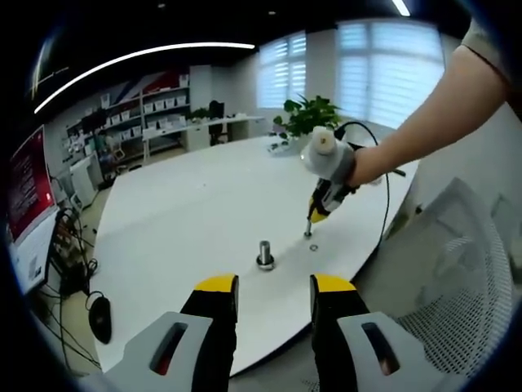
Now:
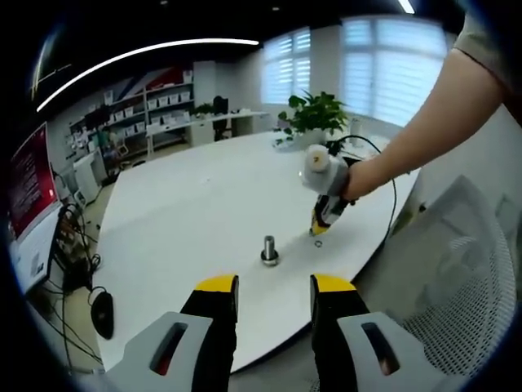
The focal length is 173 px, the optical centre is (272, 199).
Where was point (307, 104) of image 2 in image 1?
[302, 108]
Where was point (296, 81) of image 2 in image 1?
[291, 85]
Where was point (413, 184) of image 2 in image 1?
[408, 186]
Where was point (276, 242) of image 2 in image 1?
[271, 247]
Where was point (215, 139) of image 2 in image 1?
[211, 143]
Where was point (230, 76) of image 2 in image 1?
[226, 80]
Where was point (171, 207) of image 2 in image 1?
[167, 212]
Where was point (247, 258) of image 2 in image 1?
[243, 262]
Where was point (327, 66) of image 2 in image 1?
[322, 70]
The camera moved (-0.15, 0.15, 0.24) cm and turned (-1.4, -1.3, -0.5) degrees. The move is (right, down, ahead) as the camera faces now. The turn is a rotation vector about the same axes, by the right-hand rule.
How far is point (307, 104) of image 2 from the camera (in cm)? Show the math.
Match in image 1: (302, 108)
Lens distortion: too large to triangulate
Depth by eye ≈ 91.6 cm
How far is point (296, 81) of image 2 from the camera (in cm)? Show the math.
Match in image 1: (291, 85)
Lens distortion: too large to triangulate
Depth by eye ≈ 286.7 cm
